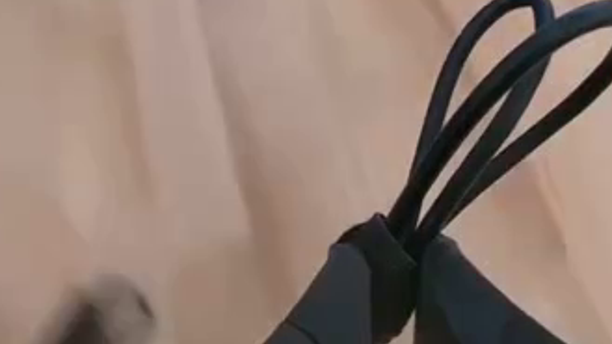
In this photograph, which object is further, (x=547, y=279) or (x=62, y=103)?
(x=62, y=103)

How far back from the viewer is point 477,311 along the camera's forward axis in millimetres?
77

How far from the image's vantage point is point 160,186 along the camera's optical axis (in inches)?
12.77

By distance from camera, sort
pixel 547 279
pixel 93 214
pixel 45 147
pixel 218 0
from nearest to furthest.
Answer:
pixel 547 279, pixel 93 214, pixel 45 147, pixel 218 0

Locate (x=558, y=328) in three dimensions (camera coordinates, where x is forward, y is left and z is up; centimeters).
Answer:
(26.3, -11.1, -6.9)

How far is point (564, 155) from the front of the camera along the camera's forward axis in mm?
299

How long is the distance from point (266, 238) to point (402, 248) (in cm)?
20.4

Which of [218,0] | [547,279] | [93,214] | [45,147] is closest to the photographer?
[547,279]

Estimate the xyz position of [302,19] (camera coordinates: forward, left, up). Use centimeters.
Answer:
(36.3, 0.2, 9.2)

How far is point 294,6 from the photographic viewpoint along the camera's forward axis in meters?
0.368

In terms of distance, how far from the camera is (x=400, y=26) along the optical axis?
350 mm

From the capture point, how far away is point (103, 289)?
0.303m

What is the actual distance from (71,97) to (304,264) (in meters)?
0.177

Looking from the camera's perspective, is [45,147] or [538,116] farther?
[45,147]

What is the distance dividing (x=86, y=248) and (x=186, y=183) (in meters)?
0.061

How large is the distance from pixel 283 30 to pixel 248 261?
0.143m

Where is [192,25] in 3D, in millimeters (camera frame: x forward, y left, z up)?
(373, 69, 90)

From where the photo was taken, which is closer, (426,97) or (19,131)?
(426,97)

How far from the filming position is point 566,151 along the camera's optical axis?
300mm

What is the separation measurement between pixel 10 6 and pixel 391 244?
0.387 m

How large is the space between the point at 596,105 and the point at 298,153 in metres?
0.157

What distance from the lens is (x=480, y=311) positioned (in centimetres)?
7.7

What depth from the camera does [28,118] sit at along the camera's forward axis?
35.8 centimetres
